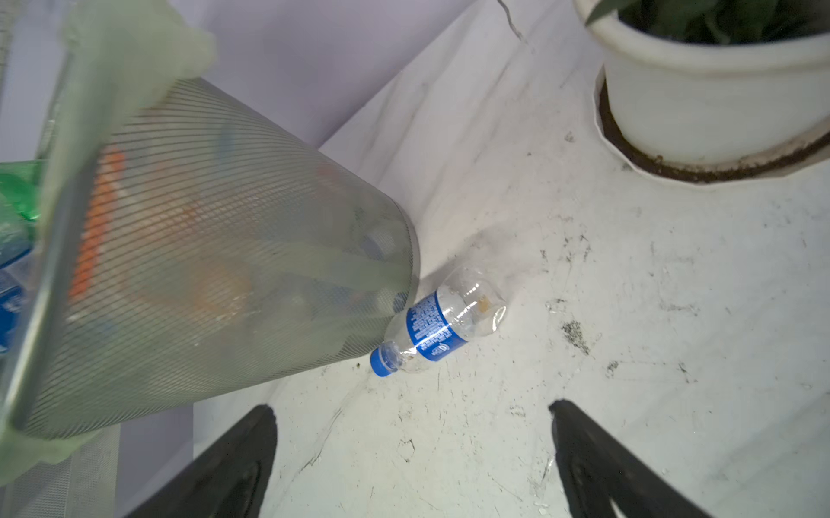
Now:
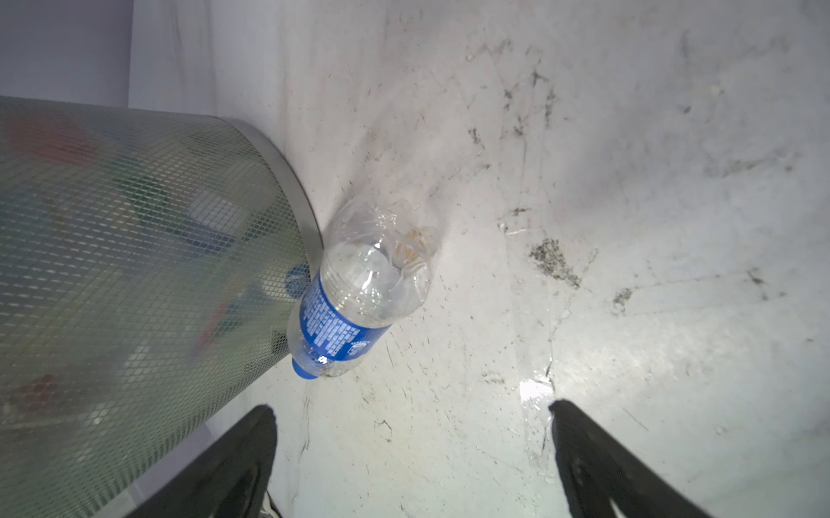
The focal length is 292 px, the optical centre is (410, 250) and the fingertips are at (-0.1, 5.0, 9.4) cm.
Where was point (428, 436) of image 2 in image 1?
[447, 459]
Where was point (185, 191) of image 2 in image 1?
[373, 222]
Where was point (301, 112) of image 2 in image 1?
[438, 208]
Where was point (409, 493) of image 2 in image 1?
out of view
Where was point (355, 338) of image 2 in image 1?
[445, 340]
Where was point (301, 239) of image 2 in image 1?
[411, 276]
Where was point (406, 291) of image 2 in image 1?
[484, 325]
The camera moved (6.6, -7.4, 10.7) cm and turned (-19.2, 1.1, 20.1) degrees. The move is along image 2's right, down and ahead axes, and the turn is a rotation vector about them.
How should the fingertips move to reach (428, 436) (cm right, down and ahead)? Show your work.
Same point in image 1: (447, 459)
Lens distortion: small
Corrected for the turn = (447, 459) rotated by (19.2, -1.1, -20.1) degrees = (480, 318)
Parallax in y = 318 - 436 = -118 px
Pixels from centre = 318 - 250 = 68 px
Depth = (focal length * move down - pixels from centre * move ahead) / parallax = (292 * (-7.4) - 68 * 10.7) / (-118) = (-2160.8 - 727.6) / (-118) = -2888.4 / (-118) = 24.5 cm
Right of the camera ~ 1.6 cm
Down from the camera ~ 14.7 cm
Offset = (right, down, depth) - fingertips = (1.6, 14.7, 24.5) - (-0.1, 5.0, 9.4) = (1.7, 9.7, 15.1) cm
Between the fingers? no
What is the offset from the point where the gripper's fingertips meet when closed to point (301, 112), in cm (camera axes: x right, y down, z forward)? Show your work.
Same point in image 1: (438, 208)
Lens distortion: small
Corrected for the turn = (438, 208) rotated by (19.2, -1.1, -20.1) degrees = (399, 94)
Parallax in x = 399 - 301 = 98 px
Pixels from centre = 399 - 410 = -11 px
Depth = (focal length * move right - pixels from centre * move ahead) / parallax = (292 * 6.6 - (-11) * 10.7) / 98 = (1927.2 - (-117.7)) / 98 = 2044.9 / 98 = 20.9 cm
Right of the camera ~ -7.8 cm
Down from the camera ~ -9.3 cm
Offset = (right, down, depth) - fingertips = (-7.8, -9.3, 20.9) - (-0.1, 5.0, 9.4) = (-7.7, -14.3, 11.5) cm
Between the fingers? no
